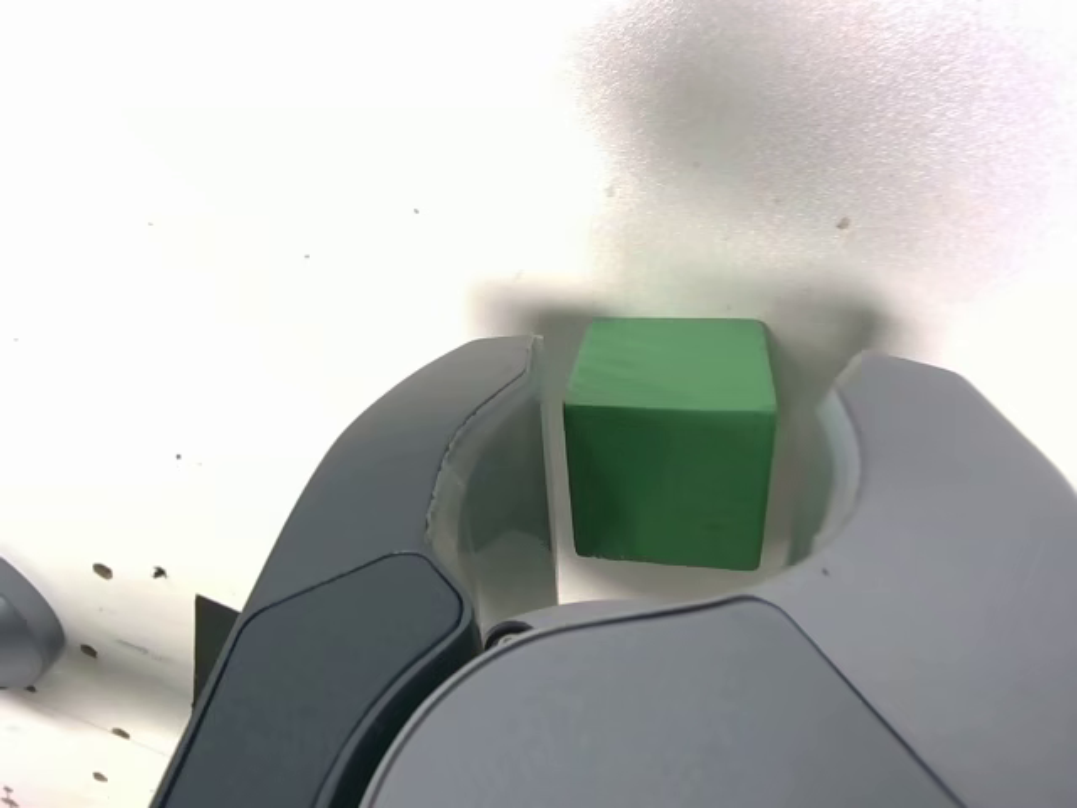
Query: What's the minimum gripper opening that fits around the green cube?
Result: 4.0 cm
